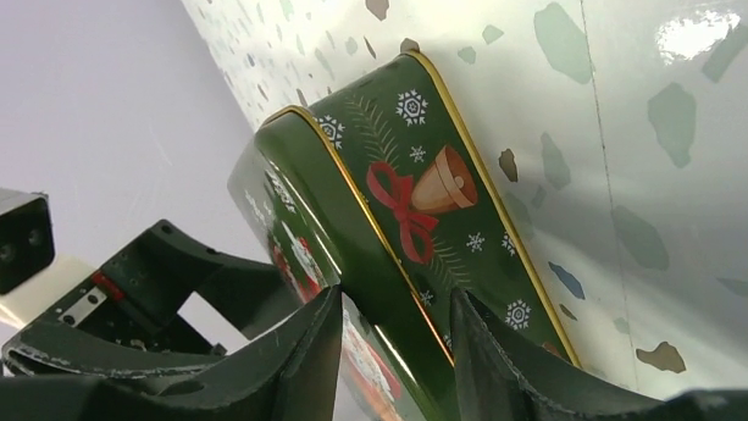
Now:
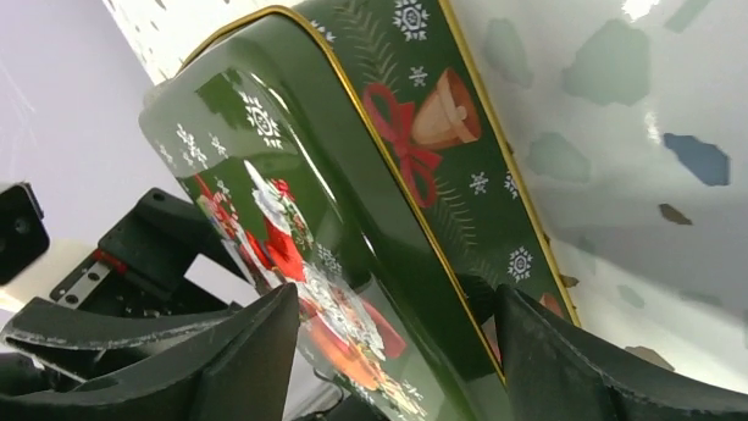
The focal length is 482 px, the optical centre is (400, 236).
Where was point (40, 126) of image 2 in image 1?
[174, 176]
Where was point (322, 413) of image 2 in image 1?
out of view
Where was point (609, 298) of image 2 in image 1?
hidden
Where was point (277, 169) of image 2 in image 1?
moved
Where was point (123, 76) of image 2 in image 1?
[237, 134]
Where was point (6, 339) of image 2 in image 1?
moved
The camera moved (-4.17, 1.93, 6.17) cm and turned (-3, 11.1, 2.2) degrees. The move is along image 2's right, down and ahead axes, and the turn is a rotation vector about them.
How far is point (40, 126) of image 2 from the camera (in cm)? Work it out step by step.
Same point in image 1: (174, 176)
Lens distortion: small
Corrected for the turn = (174, 176) rotated by (3, -11.1, -2.2) degrees = (41, 153)
Disparity in y = 153 - 126 = 27 px
Pixels from centre = 153 - 236 = -83 px
Depth = (focal length * move down - pixels from centre * move ahead) / disparity = (482 * 1.93 - (-83) * 6.17) / 27 = (930.26 - (-512.11)) / 27 = 1442.37 / 27 = 53.4 cm
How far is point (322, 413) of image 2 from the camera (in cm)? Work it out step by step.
Same point in image 1: out of view, so can't triangulate
Estimated depth ~ 60.8 cm
